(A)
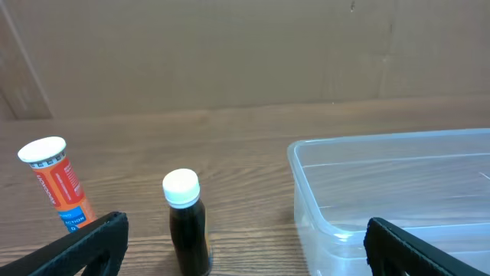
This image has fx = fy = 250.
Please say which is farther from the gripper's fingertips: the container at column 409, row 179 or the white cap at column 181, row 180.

The container

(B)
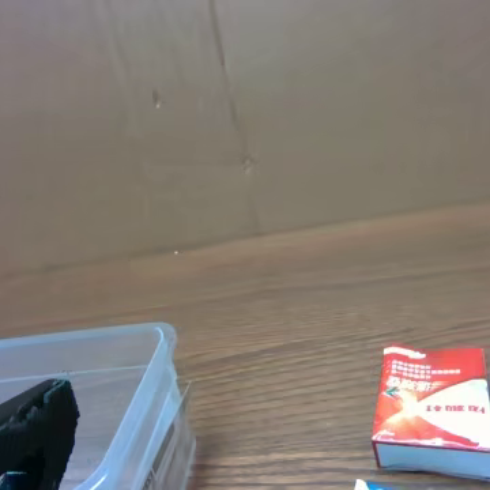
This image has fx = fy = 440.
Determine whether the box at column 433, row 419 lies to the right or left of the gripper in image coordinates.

Right

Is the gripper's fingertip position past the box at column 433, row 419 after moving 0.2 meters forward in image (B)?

Yes

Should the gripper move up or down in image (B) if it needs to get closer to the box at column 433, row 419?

Down

